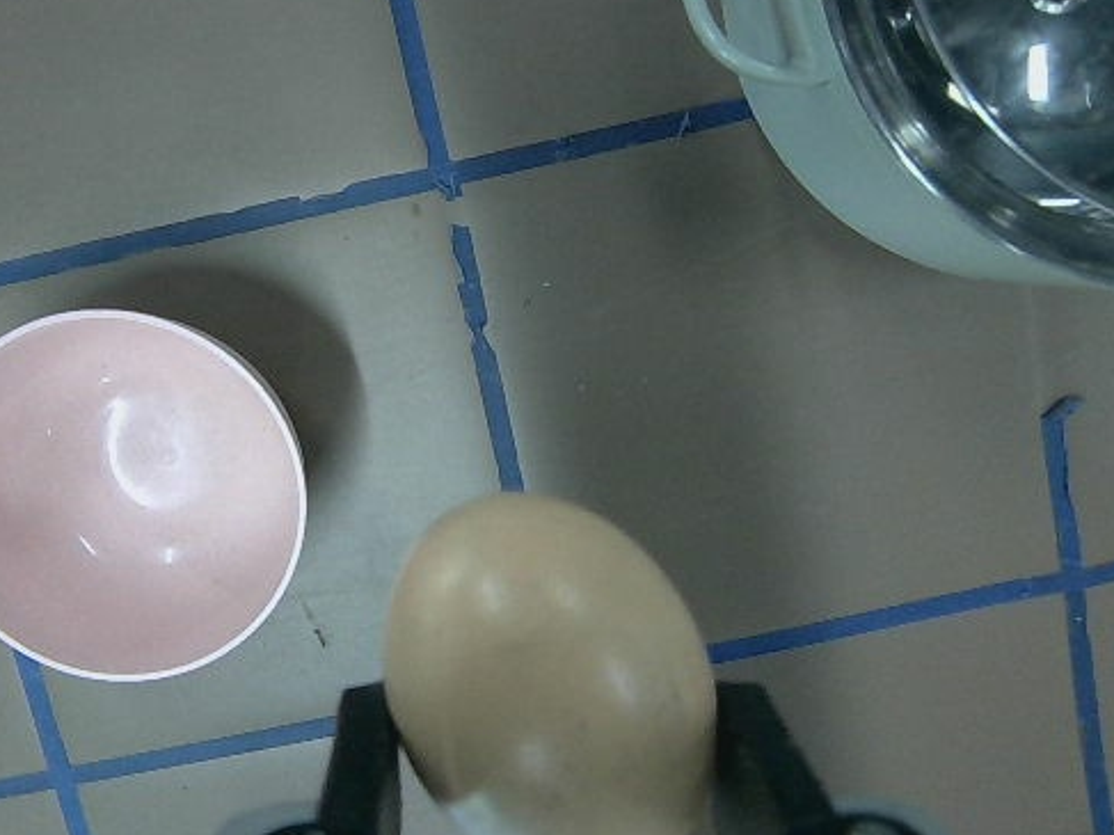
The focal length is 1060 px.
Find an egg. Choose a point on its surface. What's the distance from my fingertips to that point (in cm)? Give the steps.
Where the fingertips would meet: at (552, 752), depth ≈ 16.0 cm
Egg: at (547, 678), depth ≈ 14.6 cm
Ahead = object depth - fingertip depth = 14.6 - 16.0 = -1.4 cm
Right of the fingertips ≈ -0.2 cm
Down from the fingertips ≈ -1.5 cm
Straight-line distance = sqrt(ahead^2 + right^2 + down^2) = sqrt((-1.4)^2 + (-0.2)^2 + (-1.5)^2) = 2.1 cm
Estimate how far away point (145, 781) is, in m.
0.505
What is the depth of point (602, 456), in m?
0.471
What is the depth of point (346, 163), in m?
0.450
